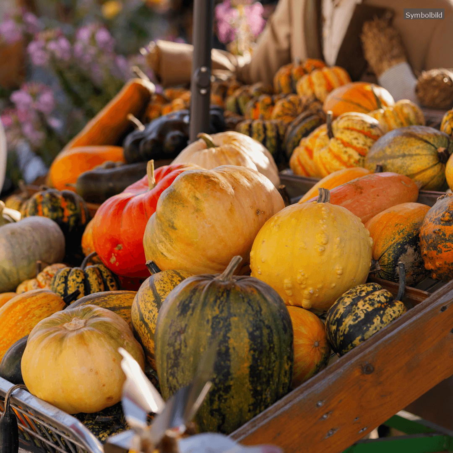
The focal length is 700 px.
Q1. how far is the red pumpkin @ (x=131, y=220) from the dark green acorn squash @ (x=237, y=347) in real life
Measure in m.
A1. 0.442 m

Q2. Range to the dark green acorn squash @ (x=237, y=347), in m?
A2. 0.852 m

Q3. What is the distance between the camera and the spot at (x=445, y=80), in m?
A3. 1.729 m

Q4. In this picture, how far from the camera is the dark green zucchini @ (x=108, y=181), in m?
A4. 1.800 m

